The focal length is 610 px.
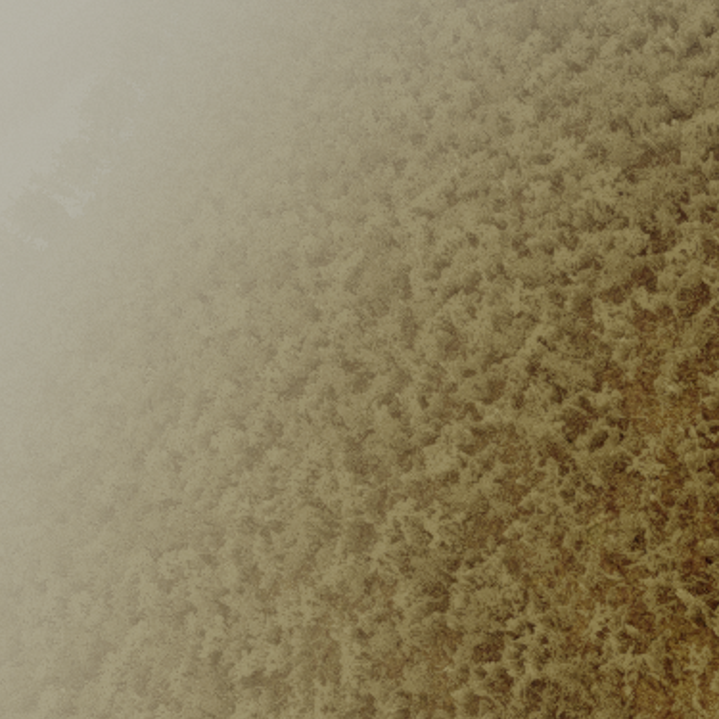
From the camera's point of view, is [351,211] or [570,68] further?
[351,211]

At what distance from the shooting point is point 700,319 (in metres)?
6.93

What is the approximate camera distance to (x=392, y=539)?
8778 mm

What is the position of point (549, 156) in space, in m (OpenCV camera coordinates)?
(3.13, -3.35, 9.62)

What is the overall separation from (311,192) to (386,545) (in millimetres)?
8673

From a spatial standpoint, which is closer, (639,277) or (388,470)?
(639,277)

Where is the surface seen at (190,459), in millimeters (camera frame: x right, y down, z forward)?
(-3163, 1850, 12177)

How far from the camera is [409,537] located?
8125 millimetres

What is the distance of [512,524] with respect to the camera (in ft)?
24.6

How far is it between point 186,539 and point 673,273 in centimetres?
895

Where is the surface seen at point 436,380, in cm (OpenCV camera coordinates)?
(122, 30, 953)

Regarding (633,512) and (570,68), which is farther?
(570,68)

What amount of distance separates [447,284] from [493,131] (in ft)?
10.5

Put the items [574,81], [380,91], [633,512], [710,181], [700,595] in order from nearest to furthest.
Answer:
[700,595]
[633,512]
[710,181]
[574,81]
[380,91]

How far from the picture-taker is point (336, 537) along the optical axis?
8.97m

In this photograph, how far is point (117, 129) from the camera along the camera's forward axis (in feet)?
88.9

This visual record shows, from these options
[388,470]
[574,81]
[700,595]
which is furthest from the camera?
[574,81]

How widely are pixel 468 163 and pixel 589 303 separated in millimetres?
3453

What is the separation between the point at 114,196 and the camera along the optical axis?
2272 centimetres

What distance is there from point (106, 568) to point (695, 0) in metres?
14.2

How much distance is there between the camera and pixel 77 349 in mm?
18271

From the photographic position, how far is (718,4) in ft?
29.2
